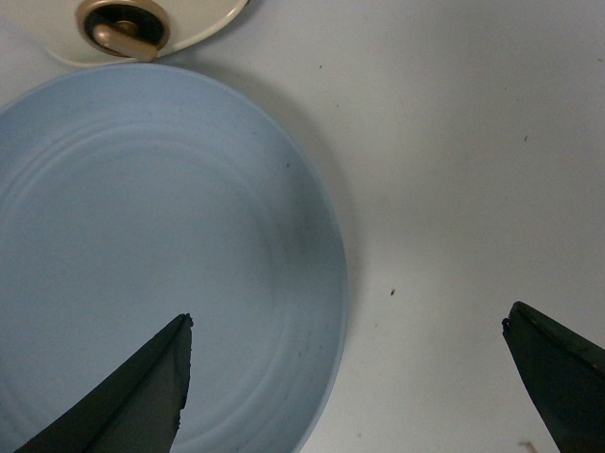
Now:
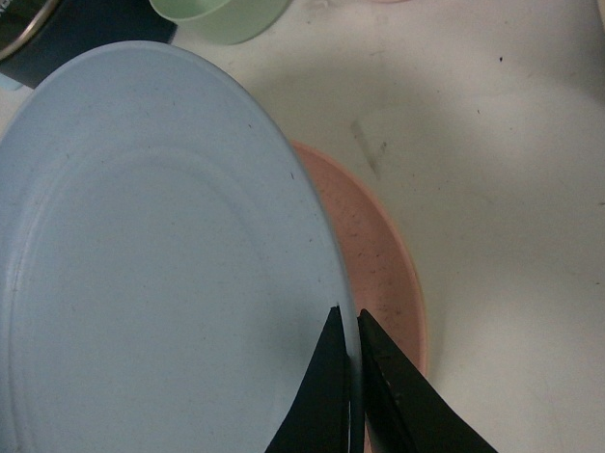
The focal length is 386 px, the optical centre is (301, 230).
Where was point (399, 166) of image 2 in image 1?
out of view
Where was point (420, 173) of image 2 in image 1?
out of view
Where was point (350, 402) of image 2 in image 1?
on the gripper
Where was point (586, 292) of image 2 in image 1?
[25, 212]
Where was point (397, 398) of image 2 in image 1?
on the gripper
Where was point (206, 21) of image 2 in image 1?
out of view
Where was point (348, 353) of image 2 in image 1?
on the gripper
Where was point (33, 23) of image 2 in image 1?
out of view
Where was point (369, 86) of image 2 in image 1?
out of view
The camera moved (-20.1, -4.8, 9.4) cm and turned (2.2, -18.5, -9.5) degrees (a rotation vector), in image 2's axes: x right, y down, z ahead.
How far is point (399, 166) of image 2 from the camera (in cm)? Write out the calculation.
In image 1: out of view, so can't triangulate
Depth ≈ 21.5 cm
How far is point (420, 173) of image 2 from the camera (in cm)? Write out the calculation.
In image 1: out of view, so can't triangulate
Depth ≈ 20.9 cm
